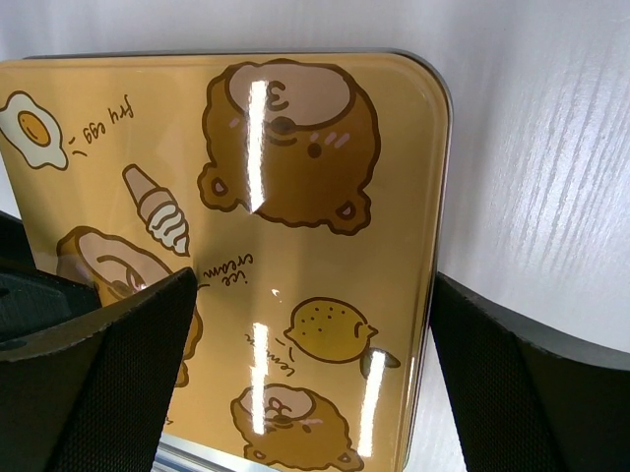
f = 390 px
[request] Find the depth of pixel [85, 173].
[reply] Roughly 14.8cm.
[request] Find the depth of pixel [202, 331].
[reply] Roughly 15.6cm.
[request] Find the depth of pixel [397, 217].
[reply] Roughly 11.5cm.
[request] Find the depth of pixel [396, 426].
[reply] Roughly 14.2cm.
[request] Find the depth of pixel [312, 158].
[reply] Roughly 11.6cm.
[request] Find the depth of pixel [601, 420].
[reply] Roughly 6.0cm.
